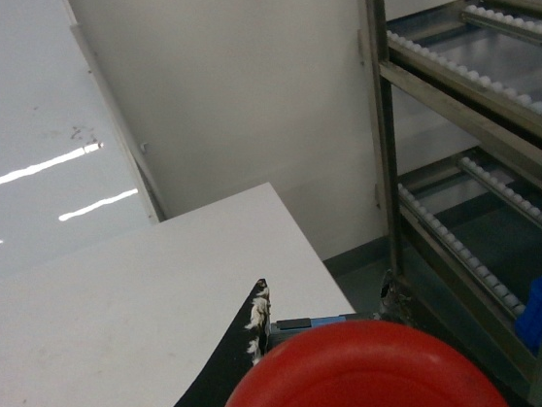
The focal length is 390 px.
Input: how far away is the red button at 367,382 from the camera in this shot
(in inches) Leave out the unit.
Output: 2.3
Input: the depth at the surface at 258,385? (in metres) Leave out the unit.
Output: 0.082
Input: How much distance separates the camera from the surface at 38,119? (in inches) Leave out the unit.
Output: 31.6
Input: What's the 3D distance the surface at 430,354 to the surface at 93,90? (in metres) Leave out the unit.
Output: 0.875
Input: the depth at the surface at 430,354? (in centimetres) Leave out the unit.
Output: 7.0
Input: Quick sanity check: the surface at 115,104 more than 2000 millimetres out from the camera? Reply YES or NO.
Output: NO.
